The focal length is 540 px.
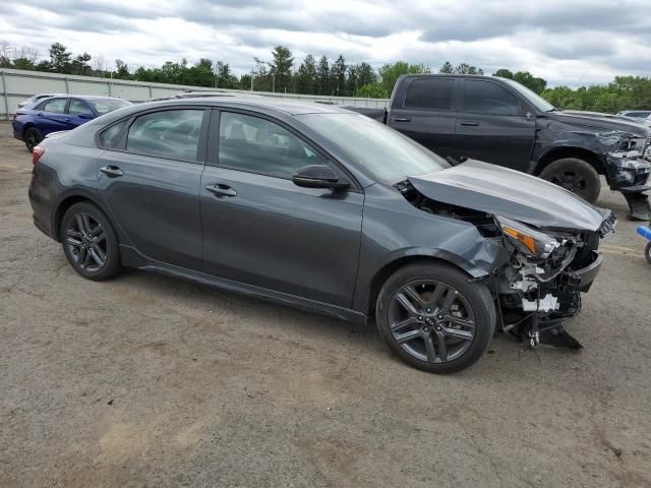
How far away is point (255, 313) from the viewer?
4.27m

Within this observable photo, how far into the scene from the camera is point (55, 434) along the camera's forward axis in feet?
8.92

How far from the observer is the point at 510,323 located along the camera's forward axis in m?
3.47

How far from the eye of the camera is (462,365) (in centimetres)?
334

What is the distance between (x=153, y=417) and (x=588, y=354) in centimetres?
293

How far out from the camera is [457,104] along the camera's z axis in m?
8.67

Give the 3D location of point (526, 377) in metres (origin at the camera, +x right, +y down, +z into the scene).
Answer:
(1.29, 0.86, 3.46)

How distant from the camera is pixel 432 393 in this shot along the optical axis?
321 centimetres

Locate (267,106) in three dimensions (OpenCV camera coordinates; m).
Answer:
(-0.44, -1.03, 4.02)

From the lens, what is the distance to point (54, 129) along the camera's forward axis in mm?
13438

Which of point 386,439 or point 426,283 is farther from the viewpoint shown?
point 426,283

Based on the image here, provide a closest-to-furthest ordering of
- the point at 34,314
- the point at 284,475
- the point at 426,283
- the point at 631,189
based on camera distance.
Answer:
the point at 284,475
the point at 426,283
the point at 34,314
the point at 631,189

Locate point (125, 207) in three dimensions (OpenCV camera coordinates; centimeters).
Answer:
(-162, -29, 438)

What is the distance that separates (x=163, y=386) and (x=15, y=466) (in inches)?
33.8

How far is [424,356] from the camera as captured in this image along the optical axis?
3438 mm

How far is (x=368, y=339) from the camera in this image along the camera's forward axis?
3926mm

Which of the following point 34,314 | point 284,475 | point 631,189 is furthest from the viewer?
point 631,189

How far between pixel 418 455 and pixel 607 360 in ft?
6.06

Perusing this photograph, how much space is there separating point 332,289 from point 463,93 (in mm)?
6110

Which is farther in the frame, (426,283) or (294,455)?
(426,283)

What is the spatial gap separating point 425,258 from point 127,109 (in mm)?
2968

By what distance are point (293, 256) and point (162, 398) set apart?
4.06 feet

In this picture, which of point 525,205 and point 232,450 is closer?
point 232,450
